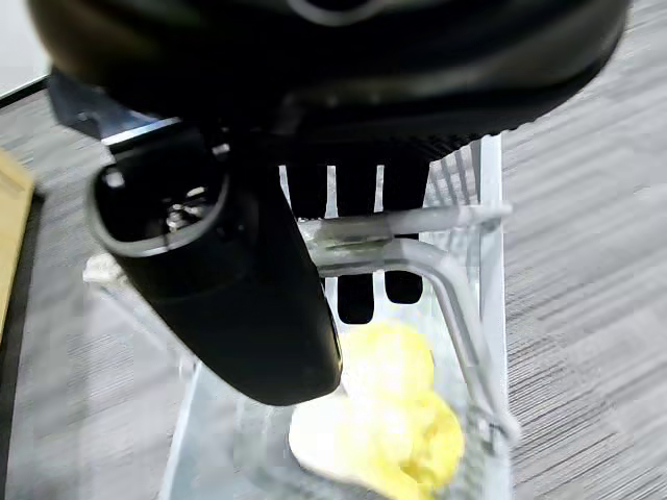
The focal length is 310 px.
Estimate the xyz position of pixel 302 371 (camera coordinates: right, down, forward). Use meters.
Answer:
(-0.008, 0.030, 0.084)

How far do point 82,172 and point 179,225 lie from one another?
1481 millimetres

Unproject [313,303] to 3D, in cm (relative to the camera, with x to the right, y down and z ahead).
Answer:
(-0.5, 1.0, 7.5)

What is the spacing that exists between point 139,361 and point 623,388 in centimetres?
93.5

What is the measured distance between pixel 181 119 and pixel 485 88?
0.165ft

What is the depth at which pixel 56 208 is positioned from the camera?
1.088 meters

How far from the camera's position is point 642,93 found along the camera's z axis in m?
0.805

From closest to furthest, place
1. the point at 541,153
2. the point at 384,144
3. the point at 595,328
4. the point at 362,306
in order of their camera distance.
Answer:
the point at 384,144 → the point at 362,306 → the point at 595,328 → the point at 541,153

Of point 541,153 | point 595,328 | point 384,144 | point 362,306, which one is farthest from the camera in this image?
point 541,153

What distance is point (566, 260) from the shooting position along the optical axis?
0.623 m

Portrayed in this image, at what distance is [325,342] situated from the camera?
0.267 feet

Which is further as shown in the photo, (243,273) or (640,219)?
(640,219)

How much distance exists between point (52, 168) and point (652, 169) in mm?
1923

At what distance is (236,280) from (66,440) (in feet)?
2.890

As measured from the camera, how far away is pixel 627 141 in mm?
738

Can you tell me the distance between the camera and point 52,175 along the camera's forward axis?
3.983 feet

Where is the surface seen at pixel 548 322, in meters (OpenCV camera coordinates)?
(0.397, 0.113, 0.573)

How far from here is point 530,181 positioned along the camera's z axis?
0.739 m

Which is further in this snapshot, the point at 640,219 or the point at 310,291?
the point at 640,219

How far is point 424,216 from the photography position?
9.8 cm

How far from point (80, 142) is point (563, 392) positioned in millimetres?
1803

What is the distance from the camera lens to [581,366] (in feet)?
1.729

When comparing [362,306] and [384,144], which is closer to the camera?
[384,144]
